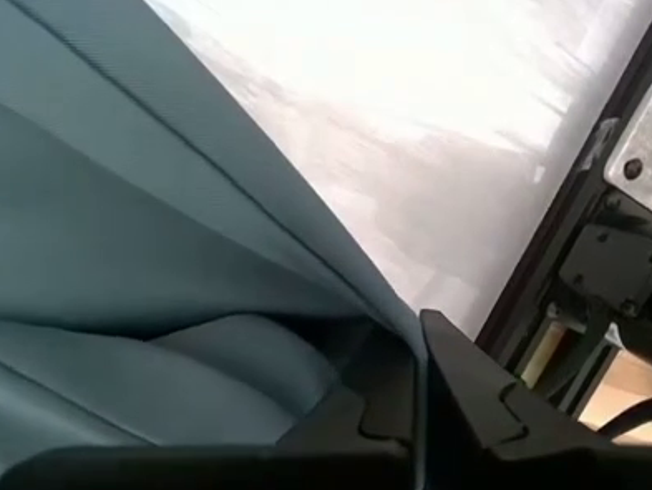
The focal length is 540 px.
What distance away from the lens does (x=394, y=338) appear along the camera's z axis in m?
0.088

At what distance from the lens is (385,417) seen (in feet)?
0.206

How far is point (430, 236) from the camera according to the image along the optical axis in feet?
0.781

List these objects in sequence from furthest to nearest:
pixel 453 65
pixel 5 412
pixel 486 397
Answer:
pixel 453 65, pixel 5 412, pixel 486 397

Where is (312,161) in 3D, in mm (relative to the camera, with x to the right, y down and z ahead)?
(-5, -32, 209)

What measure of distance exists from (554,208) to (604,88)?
0.059 meters

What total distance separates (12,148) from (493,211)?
190mm

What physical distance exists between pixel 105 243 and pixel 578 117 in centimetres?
20.7

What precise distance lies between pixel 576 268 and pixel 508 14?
0.108 metres

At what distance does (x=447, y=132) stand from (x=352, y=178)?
4.6 centimetres

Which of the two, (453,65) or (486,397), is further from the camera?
(453,65)

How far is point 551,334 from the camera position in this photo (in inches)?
9.88

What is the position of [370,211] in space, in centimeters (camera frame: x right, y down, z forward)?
(1.9, -1.4, 22.5)

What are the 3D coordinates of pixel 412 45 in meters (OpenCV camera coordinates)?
(0.034, -0.077, 0.205)

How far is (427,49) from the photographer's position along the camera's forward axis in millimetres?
208

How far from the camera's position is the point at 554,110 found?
0.773ft

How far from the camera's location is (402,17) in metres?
0.200

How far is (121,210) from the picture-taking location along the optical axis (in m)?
0.164

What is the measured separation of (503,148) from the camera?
234 mm

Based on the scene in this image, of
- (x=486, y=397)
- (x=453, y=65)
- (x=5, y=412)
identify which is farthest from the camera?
(x=453, y=65)

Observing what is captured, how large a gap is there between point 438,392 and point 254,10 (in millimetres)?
152

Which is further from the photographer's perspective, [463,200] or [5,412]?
[463,200]
